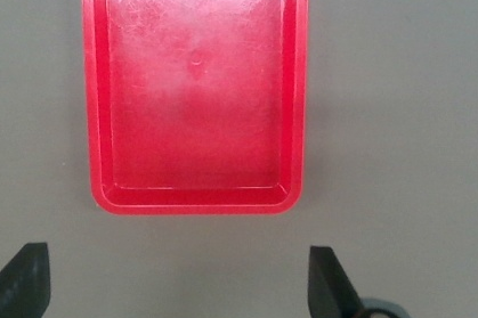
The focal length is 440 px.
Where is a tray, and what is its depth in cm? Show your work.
Location: (195, 24)
Edge pixels: (86, 77), (305, 77)
Span in the image = 305 - 86 = 219 px
Actual span ≈ 26.5 cm
Depth = focal length × actual span / span in the image = 440 × 26.5 / 219 = 53.2 cm
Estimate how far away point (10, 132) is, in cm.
57.3
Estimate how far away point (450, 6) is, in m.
0.55
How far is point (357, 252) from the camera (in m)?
0.60
